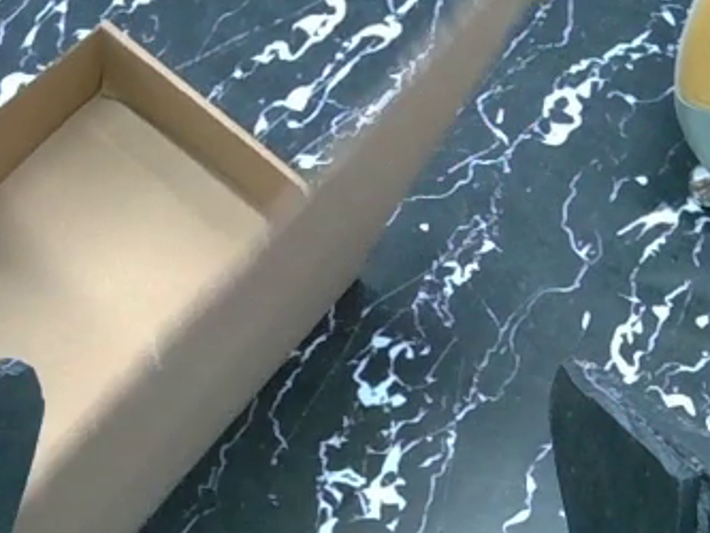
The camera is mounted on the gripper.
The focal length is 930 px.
how far away is the spot at pixel column 280, row 361 from the camera in this shot Answer: 470 mm
How far off is the spot at pixel column 380, row 491 from whoever took this picture? Answer: 452 mm
Tell me the distance between the spot at pixel column 175, row 180 and the spot at pixel column 401, row 485. Answer: 205 mm
